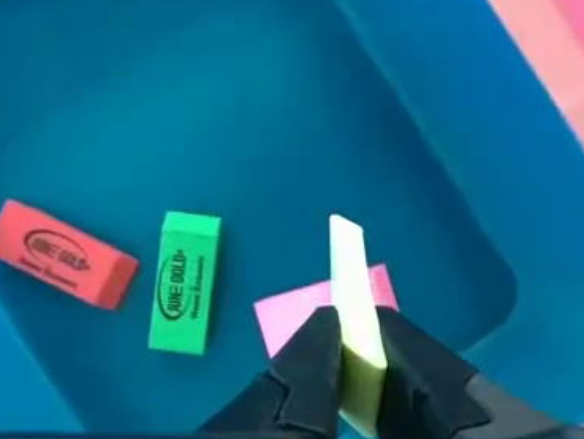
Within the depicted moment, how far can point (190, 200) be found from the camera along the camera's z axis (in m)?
0.193

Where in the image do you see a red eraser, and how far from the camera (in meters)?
(59, 252), 0.183 meters

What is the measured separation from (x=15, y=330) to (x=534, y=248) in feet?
0.617

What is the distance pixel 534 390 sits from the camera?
0.152m

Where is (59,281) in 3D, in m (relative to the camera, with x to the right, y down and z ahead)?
(-0.081, 0.022, 0.182)

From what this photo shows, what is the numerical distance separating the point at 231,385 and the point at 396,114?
12.0 centimetres

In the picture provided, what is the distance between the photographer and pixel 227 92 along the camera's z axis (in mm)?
197

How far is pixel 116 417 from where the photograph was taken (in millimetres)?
187

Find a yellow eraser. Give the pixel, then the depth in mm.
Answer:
[348, 286], 106 mm

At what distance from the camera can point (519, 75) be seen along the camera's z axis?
0.135 meters

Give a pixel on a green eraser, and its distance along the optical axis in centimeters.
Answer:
(184, 281), 18.3 centimeters

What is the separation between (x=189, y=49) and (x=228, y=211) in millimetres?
63

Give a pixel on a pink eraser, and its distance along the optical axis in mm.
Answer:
[285,311], 183 mm

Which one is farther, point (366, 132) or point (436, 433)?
point (366, 132)

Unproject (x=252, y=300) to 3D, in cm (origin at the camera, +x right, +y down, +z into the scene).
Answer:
(-1.5, 3.0, 19.1)

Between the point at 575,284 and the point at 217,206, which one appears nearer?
the point at 575,284

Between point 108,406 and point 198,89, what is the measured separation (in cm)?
12.2

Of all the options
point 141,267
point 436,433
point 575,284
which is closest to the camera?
point 436,433

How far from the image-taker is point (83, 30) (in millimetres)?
197

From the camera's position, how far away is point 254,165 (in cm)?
19.5

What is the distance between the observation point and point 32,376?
0.596 ft
